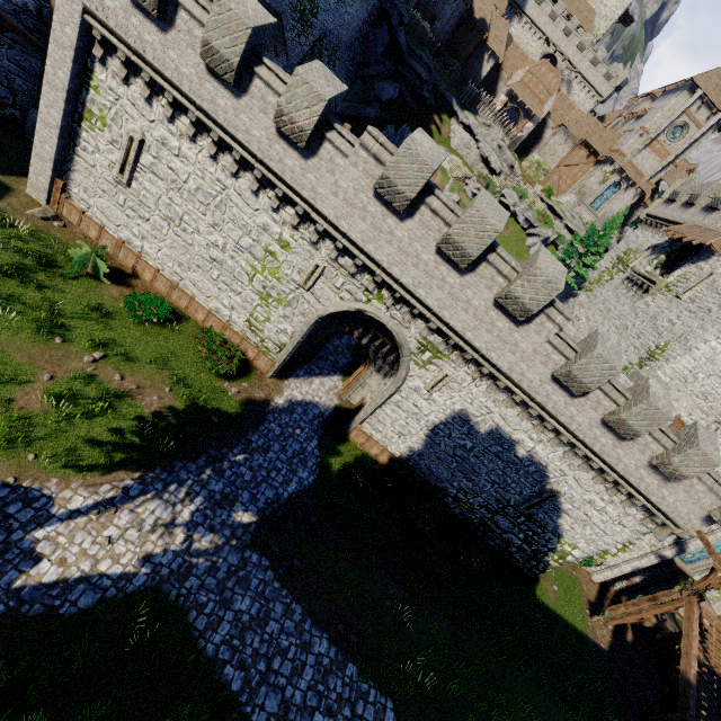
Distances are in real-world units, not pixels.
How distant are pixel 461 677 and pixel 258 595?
8.23 meters

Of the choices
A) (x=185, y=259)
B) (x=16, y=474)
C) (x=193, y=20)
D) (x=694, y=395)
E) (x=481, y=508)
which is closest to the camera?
(x=16, y=474)

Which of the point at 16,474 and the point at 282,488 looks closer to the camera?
the point at 16,474

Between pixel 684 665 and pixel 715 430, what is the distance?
1284 cm

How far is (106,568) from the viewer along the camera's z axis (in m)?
9.90

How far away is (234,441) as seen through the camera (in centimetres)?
1477

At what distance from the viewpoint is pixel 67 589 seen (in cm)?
916

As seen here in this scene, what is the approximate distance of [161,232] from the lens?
1619 centimetres

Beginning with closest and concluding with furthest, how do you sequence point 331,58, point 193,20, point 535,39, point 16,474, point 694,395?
point 16,474 → point 193,20 → point 694,395 → point 331,58 → point 535,39

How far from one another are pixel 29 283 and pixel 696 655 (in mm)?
36050

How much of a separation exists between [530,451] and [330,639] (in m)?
11.6

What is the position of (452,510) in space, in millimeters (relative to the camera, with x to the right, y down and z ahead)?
(5177, 8481, 20328)

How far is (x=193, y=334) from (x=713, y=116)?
5729 cm

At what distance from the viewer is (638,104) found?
159 feet

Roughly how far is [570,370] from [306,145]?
41.8 feet

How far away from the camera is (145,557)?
1060cm

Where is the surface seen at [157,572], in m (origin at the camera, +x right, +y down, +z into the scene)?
(-5.94, 6.20, 10.52)

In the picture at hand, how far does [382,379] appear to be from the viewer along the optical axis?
66.2 feet

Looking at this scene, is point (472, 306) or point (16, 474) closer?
point (16, 474)

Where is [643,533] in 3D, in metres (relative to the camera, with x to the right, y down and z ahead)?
(14.26, 8.70, 18.14)

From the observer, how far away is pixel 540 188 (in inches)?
1892

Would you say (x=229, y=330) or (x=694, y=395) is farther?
(x=694, y=395)

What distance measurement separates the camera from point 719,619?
2130 centimetres
